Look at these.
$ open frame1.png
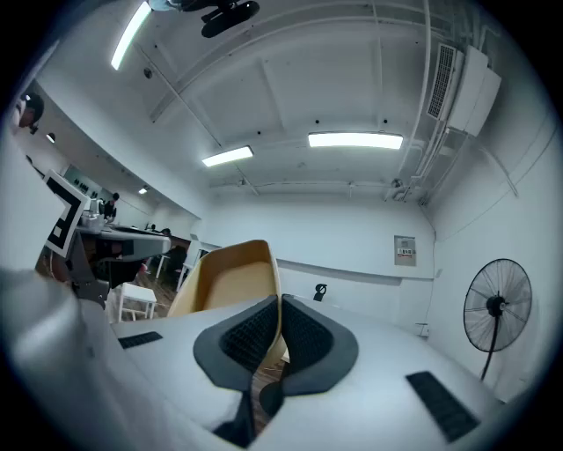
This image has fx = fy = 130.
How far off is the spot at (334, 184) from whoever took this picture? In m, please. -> Approximately 2.56 m.
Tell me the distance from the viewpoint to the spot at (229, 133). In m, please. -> I'd say 2.23 m.
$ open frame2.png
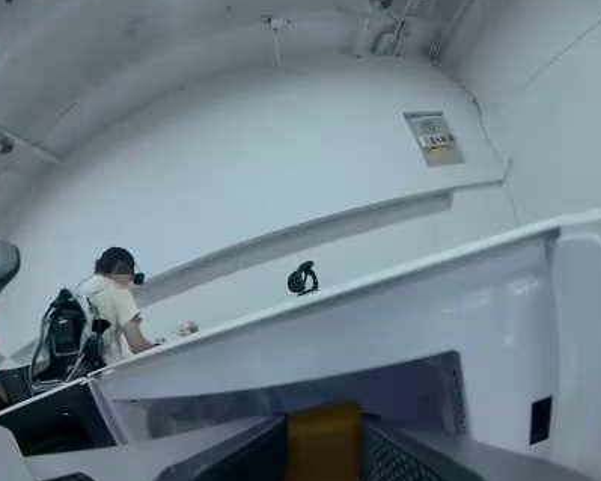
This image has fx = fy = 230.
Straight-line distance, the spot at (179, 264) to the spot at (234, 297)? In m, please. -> It's about 0.46 m.
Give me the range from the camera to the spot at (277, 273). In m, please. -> 1.65 m or so.
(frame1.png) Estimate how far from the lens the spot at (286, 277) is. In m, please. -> Its depth is about 2.51 m.
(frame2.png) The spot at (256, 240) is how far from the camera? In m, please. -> The camera is 1.63 m from the spot at (256, 240).
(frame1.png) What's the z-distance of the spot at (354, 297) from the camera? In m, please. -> Around 1.99 m.
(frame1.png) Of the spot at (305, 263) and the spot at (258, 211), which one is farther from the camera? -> the spot at (258, 211)
